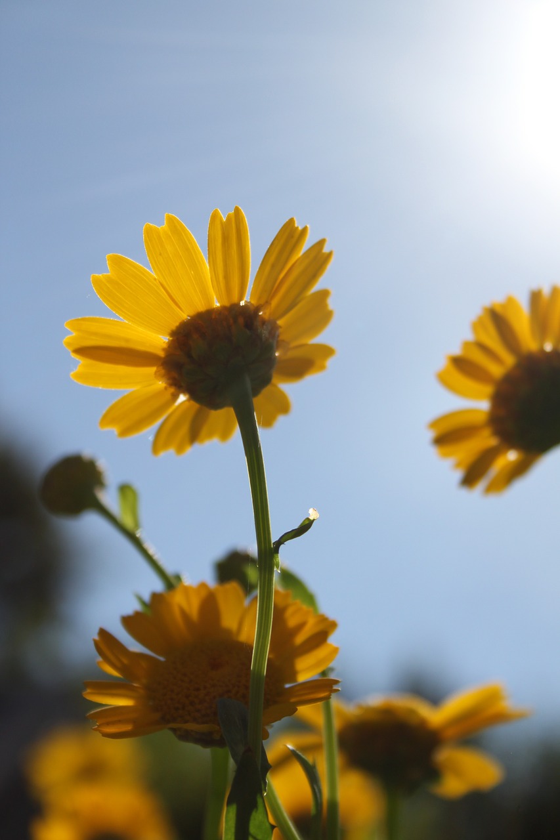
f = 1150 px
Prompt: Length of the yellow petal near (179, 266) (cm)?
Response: My estimate is 1.6 cm.

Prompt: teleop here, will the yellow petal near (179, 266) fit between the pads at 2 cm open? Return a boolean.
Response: True

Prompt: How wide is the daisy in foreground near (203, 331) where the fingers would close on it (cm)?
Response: 4.5 cm, roughly.

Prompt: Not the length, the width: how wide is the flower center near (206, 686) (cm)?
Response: 1.9 cm wide.

